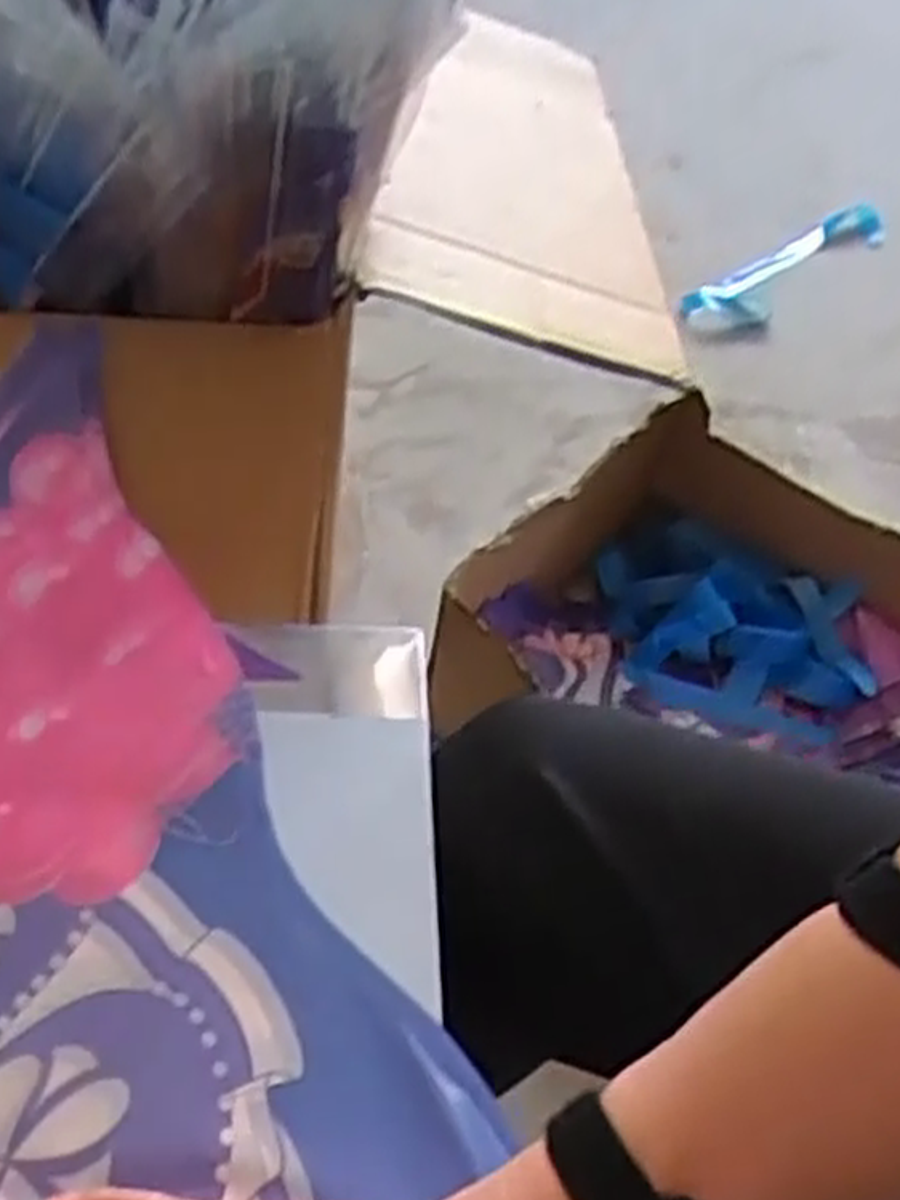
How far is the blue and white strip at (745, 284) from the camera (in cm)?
146.3
